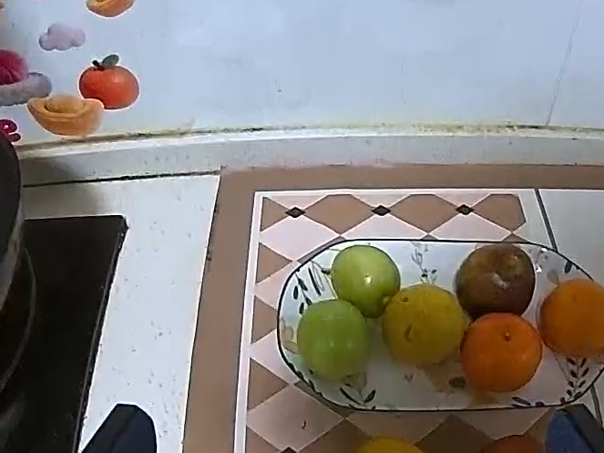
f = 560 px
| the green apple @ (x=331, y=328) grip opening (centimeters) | 5.2 |
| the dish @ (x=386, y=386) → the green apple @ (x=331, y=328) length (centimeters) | 6.9 |
